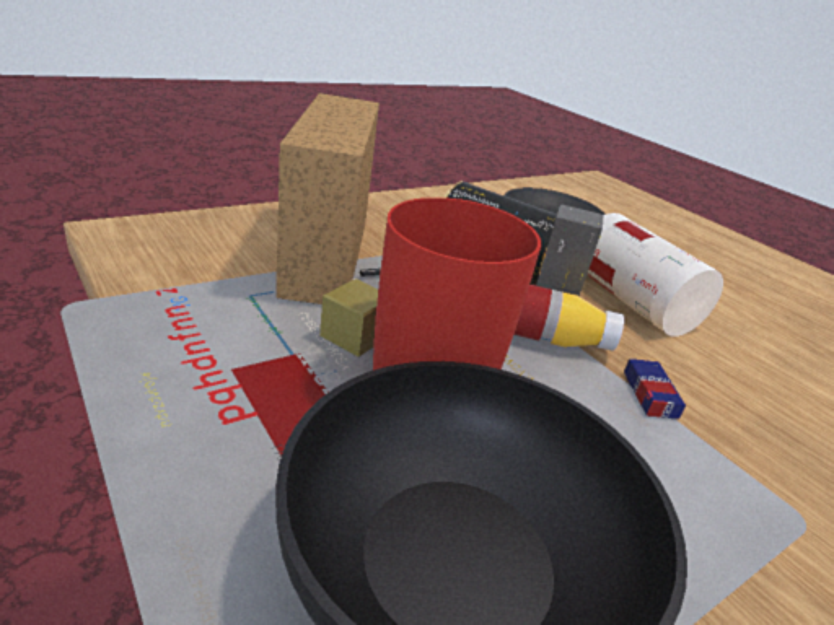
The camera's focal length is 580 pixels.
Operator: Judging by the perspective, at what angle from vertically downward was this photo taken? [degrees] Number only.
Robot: 59
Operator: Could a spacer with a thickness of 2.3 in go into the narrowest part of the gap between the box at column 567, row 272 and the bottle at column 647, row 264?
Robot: no
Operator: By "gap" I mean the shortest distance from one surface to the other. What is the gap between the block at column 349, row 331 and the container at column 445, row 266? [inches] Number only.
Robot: 0.3
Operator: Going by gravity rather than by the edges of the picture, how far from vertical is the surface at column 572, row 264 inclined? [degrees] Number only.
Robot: 0
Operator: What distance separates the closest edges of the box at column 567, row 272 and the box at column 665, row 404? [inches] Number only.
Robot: 2.8
